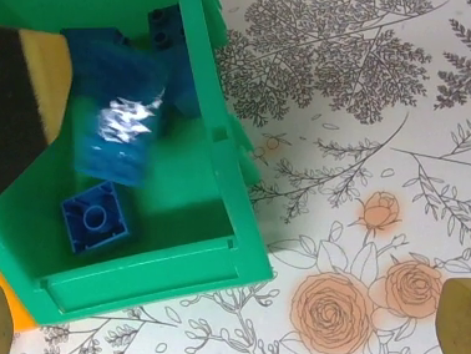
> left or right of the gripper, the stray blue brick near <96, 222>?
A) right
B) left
B
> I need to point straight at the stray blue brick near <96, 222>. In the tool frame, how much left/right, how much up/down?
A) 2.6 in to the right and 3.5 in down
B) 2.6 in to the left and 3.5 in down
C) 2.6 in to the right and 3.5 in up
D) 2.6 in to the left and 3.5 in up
B
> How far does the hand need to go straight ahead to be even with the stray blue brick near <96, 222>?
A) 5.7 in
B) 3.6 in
A
